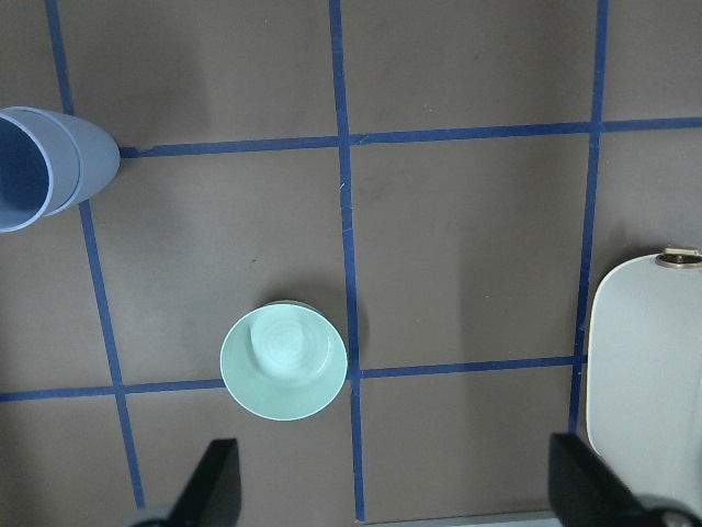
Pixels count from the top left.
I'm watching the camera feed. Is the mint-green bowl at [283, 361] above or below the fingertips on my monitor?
above

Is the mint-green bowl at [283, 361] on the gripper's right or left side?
left

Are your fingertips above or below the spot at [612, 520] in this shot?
above

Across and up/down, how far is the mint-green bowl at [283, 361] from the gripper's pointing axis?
left: 8.6 cm, down: 7.8 cm

